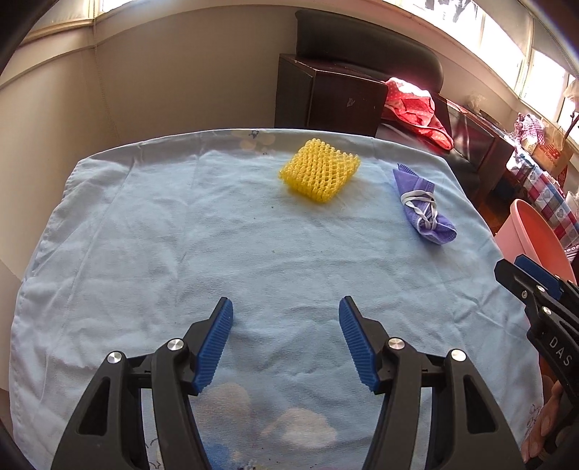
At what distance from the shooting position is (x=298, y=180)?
18.0 cm

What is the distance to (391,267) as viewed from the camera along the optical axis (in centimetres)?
15.4

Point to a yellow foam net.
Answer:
(320, 170)

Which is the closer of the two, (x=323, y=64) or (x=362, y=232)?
(x=362, y=232)

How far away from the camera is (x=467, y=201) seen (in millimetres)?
212

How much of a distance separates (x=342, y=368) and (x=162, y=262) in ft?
0.44

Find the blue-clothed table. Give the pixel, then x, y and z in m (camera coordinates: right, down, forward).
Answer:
(181, 253), at (-0.075, 0.006, 0.145)

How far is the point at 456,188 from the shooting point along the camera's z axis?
223mm

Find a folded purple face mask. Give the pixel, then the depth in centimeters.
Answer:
(423, 208), 17.1 centimeters

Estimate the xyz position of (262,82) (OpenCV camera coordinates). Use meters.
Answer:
(-0.126, -0.811, 0.893)

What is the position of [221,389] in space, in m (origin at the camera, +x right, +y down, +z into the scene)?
(-0.035, 0.075, 0.095)

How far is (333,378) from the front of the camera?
10.5 cm

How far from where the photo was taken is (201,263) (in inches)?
5.59

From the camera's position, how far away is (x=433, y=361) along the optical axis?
0.224 feet

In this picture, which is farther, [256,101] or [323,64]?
[256,101]

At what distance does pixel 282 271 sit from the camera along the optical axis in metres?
0.14

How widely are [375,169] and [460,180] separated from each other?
64.7 centimetres

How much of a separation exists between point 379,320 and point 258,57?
45.37 inches

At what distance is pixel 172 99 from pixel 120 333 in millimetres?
1189

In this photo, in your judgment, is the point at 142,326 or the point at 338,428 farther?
the point at 142,326
